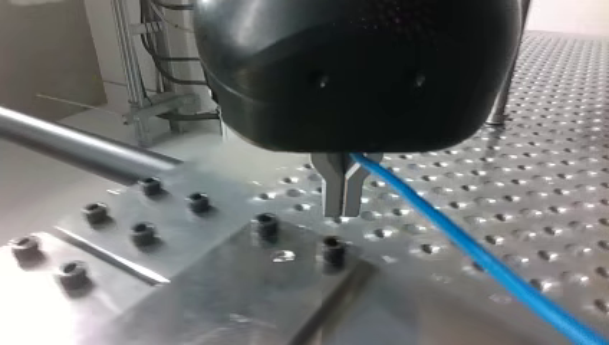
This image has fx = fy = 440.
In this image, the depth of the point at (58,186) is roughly 1.667 metres.
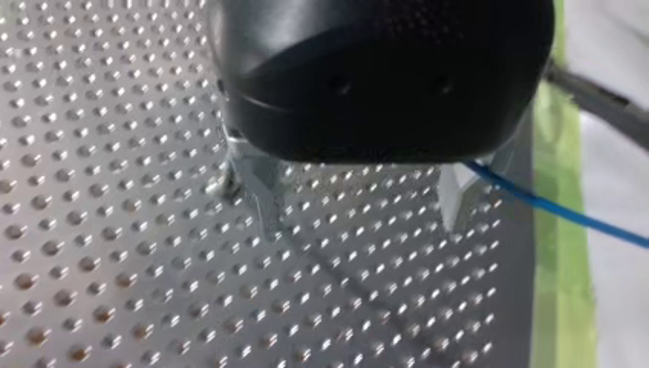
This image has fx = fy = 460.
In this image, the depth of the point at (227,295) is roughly 0.257 metres.
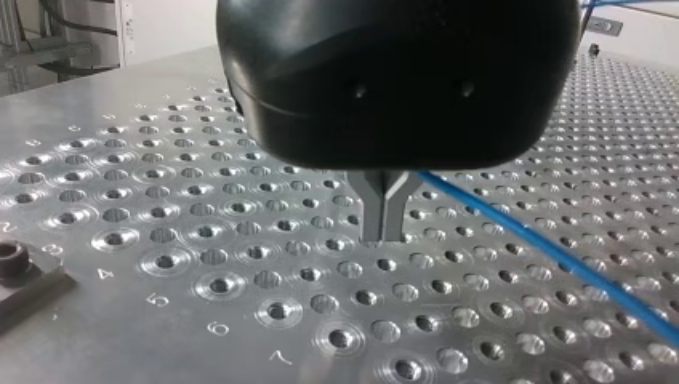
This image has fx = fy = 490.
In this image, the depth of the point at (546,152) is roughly 0.288 metres.
